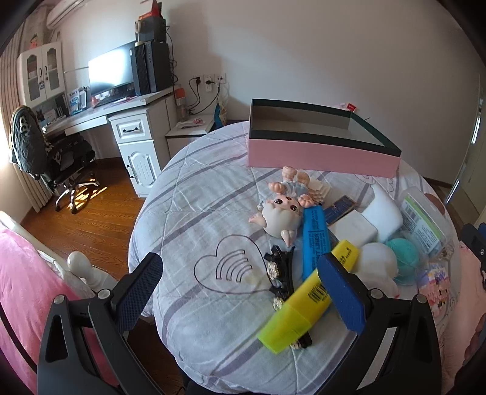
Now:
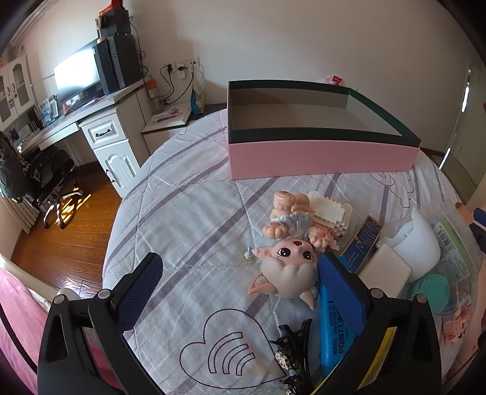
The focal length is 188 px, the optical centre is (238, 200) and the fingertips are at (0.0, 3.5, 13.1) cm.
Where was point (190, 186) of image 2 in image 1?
[218, 166]
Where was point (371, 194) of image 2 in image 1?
[352, 186]
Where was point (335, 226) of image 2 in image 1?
[315, 193]
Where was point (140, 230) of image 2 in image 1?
[178, 187]
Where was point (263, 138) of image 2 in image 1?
[276, 138]
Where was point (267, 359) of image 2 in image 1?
[261, 272]
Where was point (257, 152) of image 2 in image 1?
[268, 147]
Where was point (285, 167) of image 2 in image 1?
[289, 161]
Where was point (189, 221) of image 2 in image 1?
[215, 185]
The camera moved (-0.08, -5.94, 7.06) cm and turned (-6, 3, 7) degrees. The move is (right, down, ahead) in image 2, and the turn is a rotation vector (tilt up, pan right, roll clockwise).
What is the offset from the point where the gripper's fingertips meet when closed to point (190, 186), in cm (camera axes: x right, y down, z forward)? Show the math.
Match in image 1: (218, 166)
Lens distortion: small
With the camera's turn undone = (218, 166) rotated by (6, -3, -7) degrees = (202, 148)
Shift in y = 148 - 186 = -38 px
Pixels from centre = 148 - 200 = -52 px
Depth = (focal length × move down - pixels from centre × move ahead) / shift = (188 × (-5.94) - (-52) × 7.06) / (-38) = (-1116.72 - (-367.12)) / (-38) = -749.6 / (-38) = 19.7 cm
Right of the camera = (x - centre x) × depth / focal length = (190 - 238) × 19.7 / 188 = -5.0 cm
Down from the camera = (y - centre y) × depth / focal length = (186 - 200) × 19.7 / 188 = -1.5 cm
Offset = (right, down, depth) - fingertips = (-5.0, -1.5, 19.7) - (0.0, 3.5, 13.1) = (-5.0, -5.0, 6.6) cm
If I closed now, would that point be between the fingertips? no
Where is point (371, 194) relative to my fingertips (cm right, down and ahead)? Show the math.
Match in image 1: (352, 186)
Lens distortion: too large to triangulate
Depth ≈ 17.9 cm
Right of the camera ≈ 15.5 cm
Down from the camera ≈ -0.7 cm
Offset = (right, down, depth) - fingertips = (15.5, -0.7, 17.9) - (0.0, 3.5, 13.1) = (15.5, -4.2, 4.8) cm
If I closed now, would that point be between the fingertips? no
